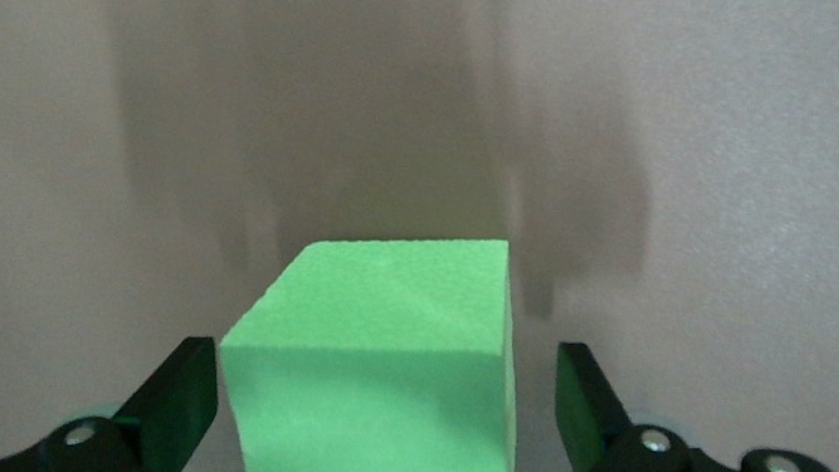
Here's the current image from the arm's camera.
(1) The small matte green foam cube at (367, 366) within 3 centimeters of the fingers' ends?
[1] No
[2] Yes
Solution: [1]
